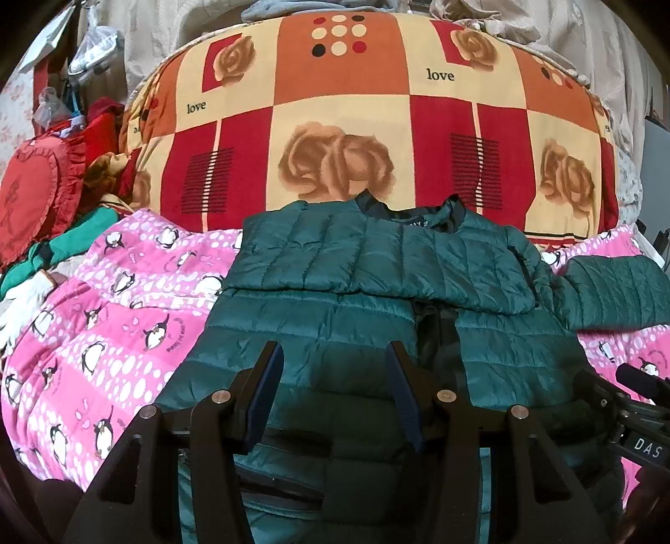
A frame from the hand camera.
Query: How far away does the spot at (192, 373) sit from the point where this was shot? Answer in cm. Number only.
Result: 18.7
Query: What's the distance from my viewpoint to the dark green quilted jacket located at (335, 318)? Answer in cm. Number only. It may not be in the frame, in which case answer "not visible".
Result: 24.1
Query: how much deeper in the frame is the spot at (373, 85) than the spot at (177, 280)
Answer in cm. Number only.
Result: 5.0
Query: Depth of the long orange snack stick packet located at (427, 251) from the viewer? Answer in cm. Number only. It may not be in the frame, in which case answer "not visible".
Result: not visible
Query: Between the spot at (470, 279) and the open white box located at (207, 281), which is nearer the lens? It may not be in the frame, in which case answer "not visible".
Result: not visible
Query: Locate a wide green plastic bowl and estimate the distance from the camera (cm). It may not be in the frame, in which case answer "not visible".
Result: not visible
